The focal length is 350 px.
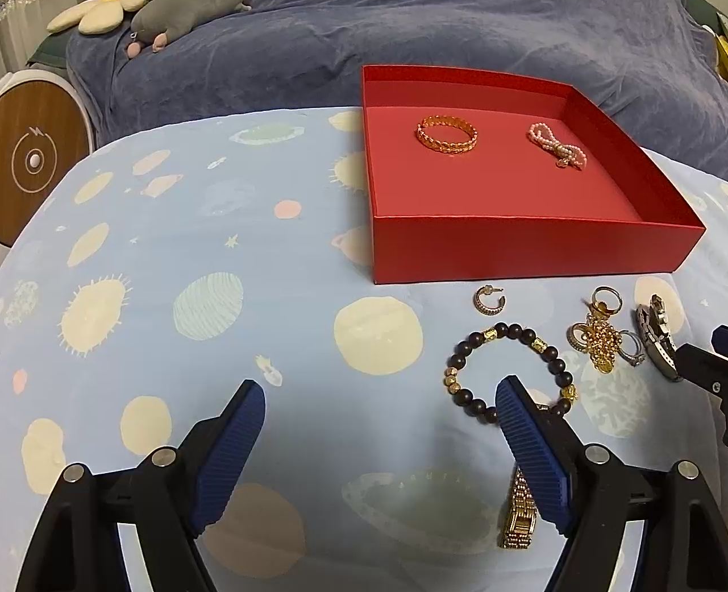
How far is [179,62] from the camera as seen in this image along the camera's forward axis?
26.23 inches

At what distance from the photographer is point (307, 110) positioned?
342mm

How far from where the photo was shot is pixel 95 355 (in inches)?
6.85

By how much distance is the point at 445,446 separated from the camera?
0.145 m

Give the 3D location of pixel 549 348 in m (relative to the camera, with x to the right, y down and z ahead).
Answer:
(0.097, 0.028, 0.165)

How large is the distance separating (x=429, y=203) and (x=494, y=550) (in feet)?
0.703

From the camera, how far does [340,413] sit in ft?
0.513

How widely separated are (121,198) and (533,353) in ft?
1.177

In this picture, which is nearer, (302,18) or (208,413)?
(208,413)

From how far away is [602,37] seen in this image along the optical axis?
2.212 ft

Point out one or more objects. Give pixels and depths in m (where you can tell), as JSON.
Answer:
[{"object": "gold watch", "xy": [519, 514], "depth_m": 0.119}, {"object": "silver watch", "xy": [658, 338], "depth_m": 0.158}, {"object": "pink bead bracelet", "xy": [557, 145]}, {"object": "grey plush", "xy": [187, 8]}, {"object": "flower cushion", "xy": [102, 8]}, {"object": "blue-grey blanket", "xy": [437, 13], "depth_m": 0.676}]

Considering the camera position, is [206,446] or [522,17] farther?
[522,17]

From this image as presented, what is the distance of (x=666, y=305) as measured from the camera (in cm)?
18.1

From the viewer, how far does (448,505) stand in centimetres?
12.9

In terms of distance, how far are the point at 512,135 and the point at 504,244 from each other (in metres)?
0.200

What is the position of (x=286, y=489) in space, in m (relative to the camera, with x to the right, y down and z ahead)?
(-0.035, 0.084, 0.135)

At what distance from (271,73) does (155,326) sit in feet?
2.414

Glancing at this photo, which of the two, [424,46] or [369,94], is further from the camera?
[424,46]
